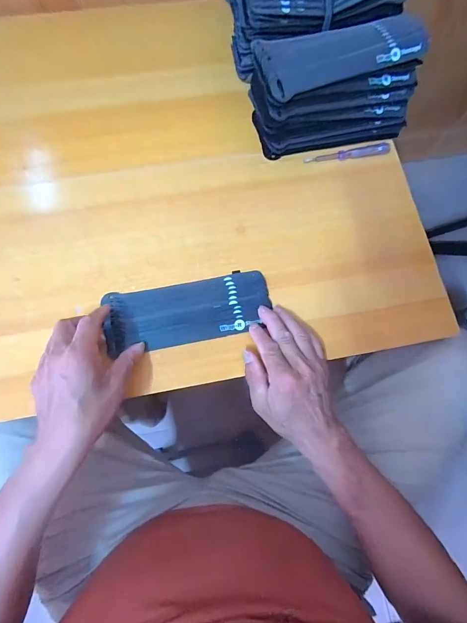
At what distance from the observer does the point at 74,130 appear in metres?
0.470

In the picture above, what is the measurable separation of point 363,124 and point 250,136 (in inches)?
6.44

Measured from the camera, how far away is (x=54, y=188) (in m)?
0.439

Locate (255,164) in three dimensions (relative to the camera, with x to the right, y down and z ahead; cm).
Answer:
(3.0, -20.6, 45.5)

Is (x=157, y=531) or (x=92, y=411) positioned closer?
(x=92, y=411)

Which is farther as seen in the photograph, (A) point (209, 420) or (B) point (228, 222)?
(A) point (209, 420)

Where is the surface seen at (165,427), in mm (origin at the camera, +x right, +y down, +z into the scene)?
(-178, 305, 825)

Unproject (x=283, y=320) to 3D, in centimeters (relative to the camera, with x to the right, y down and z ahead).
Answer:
(5.9, 1.1, 37.6)

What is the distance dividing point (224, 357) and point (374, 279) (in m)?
0.207

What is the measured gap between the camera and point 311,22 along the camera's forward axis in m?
0.410

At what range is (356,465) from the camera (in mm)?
339

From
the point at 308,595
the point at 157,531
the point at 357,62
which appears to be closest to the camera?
the point at 308,595

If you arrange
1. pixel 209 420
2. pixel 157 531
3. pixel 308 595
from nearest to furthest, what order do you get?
1. pixel 308 595
2. pixel 157 531
3. pixel 209 420

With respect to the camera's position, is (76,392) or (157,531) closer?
(76,392)

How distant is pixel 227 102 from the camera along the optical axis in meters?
0.499

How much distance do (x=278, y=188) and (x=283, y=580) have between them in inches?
17.25

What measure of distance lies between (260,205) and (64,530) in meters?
0.461

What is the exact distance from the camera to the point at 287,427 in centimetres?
34.2

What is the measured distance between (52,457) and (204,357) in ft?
0.602

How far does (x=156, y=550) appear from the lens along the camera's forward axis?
30.9cm

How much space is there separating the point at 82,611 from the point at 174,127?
588 mm

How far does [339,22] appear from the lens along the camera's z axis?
1.357 ft

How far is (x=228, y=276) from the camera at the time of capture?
15.99 inches
